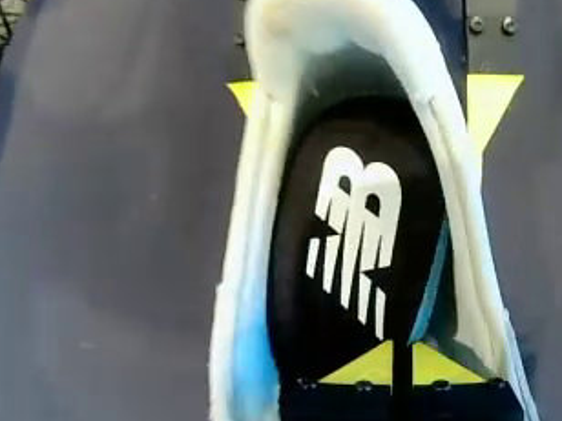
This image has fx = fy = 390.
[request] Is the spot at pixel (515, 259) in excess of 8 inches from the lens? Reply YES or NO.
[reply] NO.
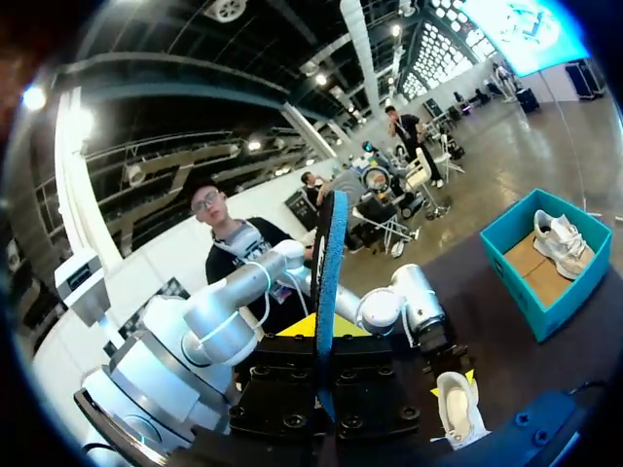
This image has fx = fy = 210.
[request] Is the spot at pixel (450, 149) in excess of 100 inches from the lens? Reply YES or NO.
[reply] YES.
